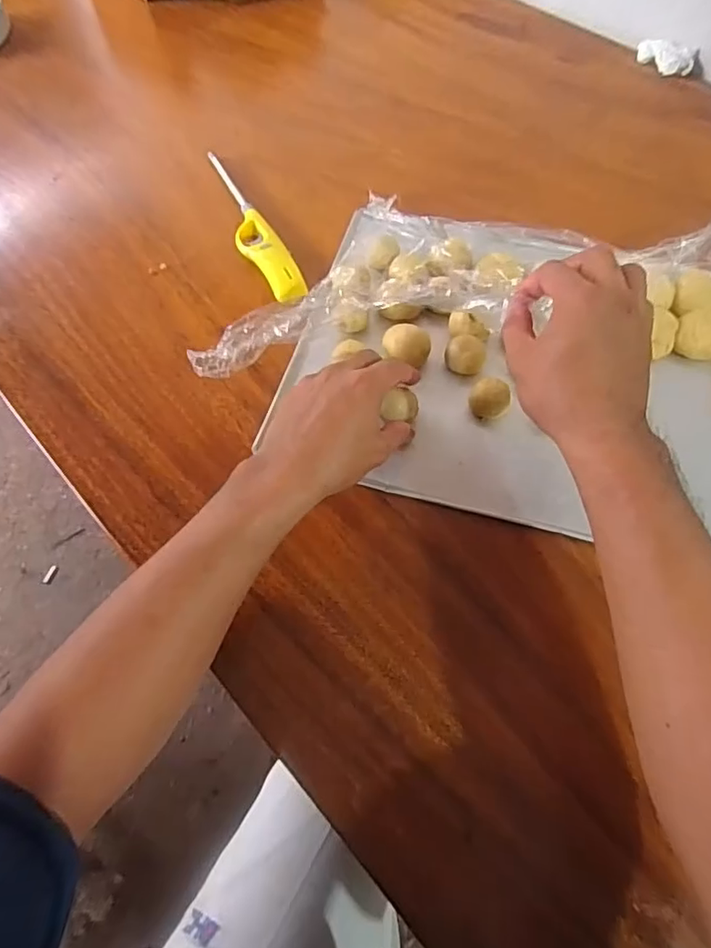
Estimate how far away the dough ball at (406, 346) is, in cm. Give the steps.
Edge pixels: (384, 333), (430, 353)
Actual size ≈ 4.6 cm
Size in pixels = √((430 − 384)² + (353 − 333)²) = 50 px
Focal length ≈ 550 px
Distance from the camera = focal length × actual size / size in pixels = 550 × 4.6 / 50 = 50.6 cm
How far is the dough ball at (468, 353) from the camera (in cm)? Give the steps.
Edge pixels: (465, 334), (465, 377)
Actual size ≈ 4.0 cm
Size in pixels = 377 − 334 = 43 px
Distance from the camera = focal length × actual size / size in pixels = 550 × 4.0 / 43 = 51.2 cm
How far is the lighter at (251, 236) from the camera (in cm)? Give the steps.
Edge pixels: (208, 158), (308, 290)
Actual size ≈ 18.3 cm
Size in pixels = √((308 − 208)² + (290 − 158)²) = 166 px
Distance from the camera = focal length × actual size / size in pixels = 550 × 18.3 / 166 = 60.6 cm
